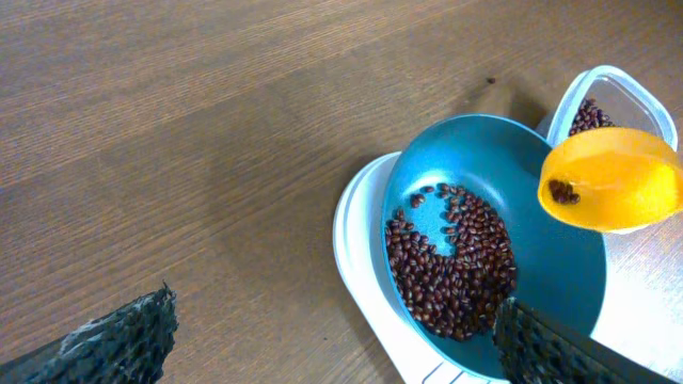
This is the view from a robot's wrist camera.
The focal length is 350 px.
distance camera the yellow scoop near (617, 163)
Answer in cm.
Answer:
Approx. 18.1 centimeters
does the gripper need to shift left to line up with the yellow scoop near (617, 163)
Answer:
No
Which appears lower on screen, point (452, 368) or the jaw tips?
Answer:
Point (452, 368)
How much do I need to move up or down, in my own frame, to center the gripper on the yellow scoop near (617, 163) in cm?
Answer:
0.6 centimeters up
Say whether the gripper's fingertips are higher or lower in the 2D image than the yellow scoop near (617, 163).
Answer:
Lower
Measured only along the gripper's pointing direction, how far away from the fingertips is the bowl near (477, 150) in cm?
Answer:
Approx. 18.7 centimeters
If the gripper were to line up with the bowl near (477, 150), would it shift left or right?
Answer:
Right
